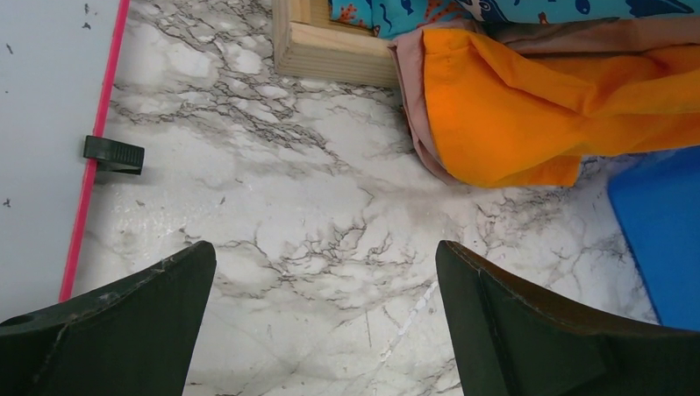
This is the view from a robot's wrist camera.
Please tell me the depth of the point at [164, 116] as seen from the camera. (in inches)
10.9 inches
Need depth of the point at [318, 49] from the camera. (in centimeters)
28.5 centimeters
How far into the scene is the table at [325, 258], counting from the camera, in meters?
0.311 meters
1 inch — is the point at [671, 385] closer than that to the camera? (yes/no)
no
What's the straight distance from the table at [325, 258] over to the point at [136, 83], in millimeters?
193 millimeters
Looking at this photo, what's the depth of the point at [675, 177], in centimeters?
39.9 centimeters
